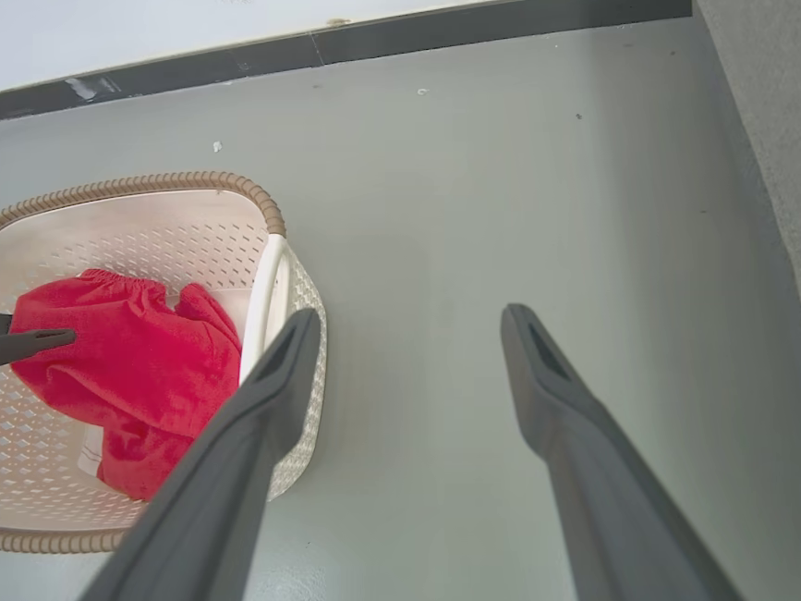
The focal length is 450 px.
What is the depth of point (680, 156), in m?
0.397
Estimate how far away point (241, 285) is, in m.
0.411
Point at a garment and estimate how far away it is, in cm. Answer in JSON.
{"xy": [140, 379], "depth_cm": 32.9}
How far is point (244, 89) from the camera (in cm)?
56.0
